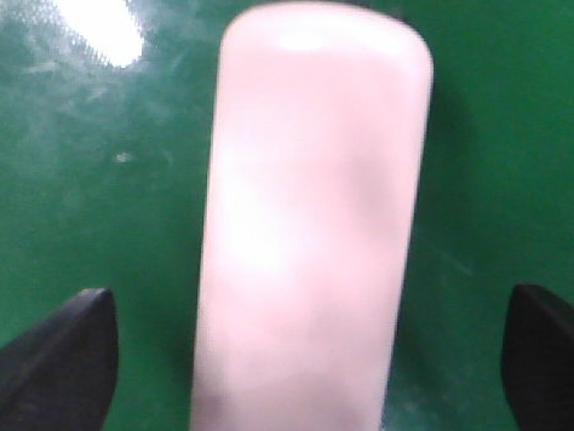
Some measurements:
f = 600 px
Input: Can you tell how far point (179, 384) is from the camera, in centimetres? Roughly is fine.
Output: approx. 19 cm
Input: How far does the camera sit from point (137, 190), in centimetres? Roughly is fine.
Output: approx. 17 cm
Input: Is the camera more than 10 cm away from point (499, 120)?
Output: yes
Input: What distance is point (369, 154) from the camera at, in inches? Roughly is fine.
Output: approx. 4 in
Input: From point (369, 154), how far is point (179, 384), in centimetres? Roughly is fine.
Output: approx. 11 cm
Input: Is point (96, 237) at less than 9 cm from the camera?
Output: no
